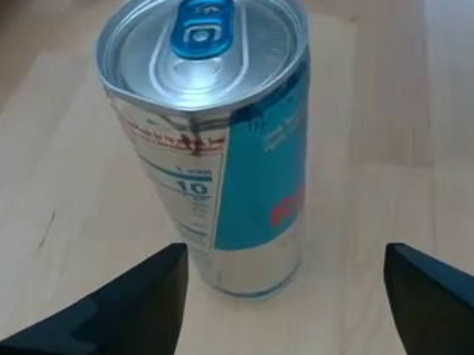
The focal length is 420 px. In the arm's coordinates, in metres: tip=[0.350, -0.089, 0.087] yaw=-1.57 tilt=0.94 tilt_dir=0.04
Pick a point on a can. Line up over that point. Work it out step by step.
Can: pixel (210, 132)
Where the gripper would land: (281, 346)
Gap right in the picture ≈ -0.017 m
Gap up in the picture ≈ 0.021 m
Picture right, in the arm's axes = (cos(yaw), sin(yaw)) = (cos(-1.57), sin(-1.57)) = (0.001, -1.000)
Picture up, in the arm's axes = (-sin(yaw), cos(yaw)) = (1.000, 0.001)
Move = gap right × picture right + gap up × picture up = -0.017 × (0.001, -1.000) + 0.021 × (1.000, 0.001) = (0.021, 0.017) m
Target = tip + move = (0.350, -0.089) + (0.021, 0.017) = (0.371, -0.072) m
Length of the move = √(0.021² + 0.017²) = 0.027 m
Lined up before moving (within 0.02 m)? 0.027 ≥ 0.02, so no
